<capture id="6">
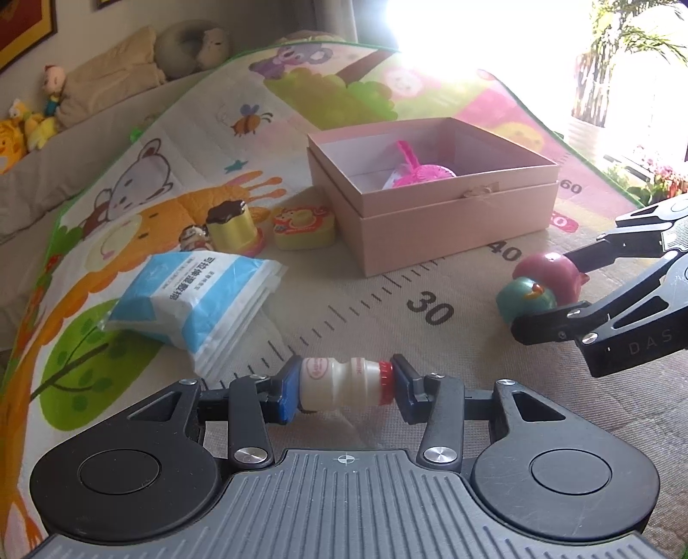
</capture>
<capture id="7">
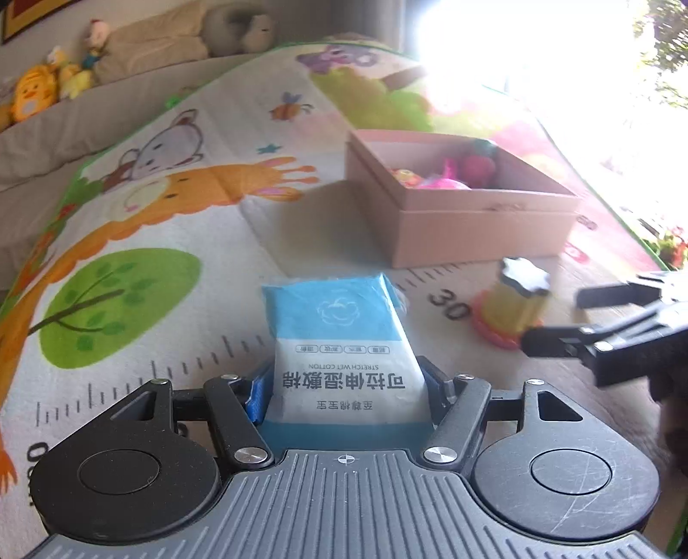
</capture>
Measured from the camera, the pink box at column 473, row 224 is 24 cm away.
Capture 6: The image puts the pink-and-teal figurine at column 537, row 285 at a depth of 17 cm.
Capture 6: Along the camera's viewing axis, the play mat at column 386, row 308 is 22 cm out.
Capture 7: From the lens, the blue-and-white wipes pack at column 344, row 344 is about 11 cm away.
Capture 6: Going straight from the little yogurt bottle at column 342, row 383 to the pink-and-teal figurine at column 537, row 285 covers 13 cm.
